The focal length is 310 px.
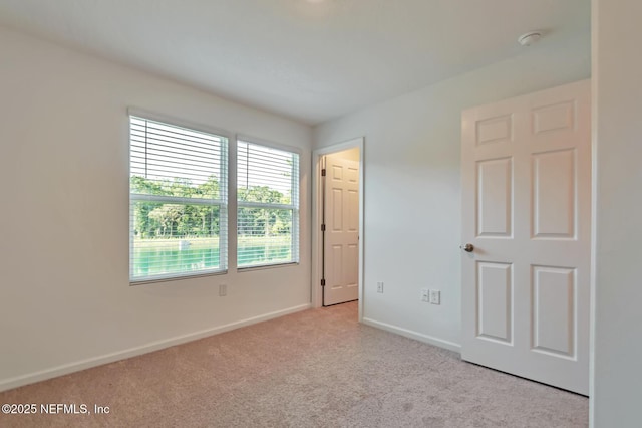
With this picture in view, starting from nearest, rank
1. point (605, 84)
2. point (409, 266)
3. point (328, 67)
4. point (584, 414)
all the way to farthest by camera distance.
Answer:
1. point (605, 84)
2. point (584, 414)
3. point (328, 67)
4. point (409, 266)

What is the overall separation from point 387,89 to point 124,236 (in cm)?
269

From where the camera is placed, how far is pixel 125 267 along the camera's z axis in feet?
8.54

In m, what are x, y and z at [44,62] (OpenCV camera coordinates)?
(-1.98, -1.08, 2.25)

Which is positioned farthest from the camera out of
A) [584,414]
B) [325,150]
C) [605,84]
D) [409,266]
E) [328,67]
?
[325,150]

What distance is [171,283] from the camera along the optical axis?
2.87 m

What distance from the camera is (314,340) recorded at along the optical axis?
2977 mm

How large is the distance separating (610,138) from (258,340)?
113 inches

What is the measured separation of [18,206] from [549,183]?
363cm

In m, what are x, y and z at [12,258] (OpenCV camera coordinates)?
(-2.08, 0.30, 2.12)

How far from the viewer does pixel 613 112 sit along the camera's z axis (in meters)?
1.23

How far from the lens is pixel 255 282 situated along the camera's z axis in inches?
138

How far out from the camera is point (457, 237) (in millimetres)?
2744

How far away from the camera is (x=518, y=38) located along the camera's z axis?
2.19 meters

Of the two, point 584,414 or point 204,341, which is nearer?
point 584,414

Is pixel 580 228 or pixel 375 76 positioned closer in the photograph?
pixel 580 228

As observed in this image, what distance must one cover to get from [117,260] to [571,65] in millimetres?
3703

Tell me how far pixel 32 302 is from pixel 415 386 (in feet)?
8.89

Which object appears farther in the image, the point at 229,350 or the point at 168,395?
the point at 229,350

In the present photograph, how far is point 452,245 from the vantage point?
2.78m

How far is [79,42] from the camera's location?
2270 mm

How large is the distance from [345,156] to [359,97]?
1.27 metres

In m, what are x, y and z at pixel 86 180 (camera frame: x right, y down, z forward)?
(-1.80, -0.26, 2.42)
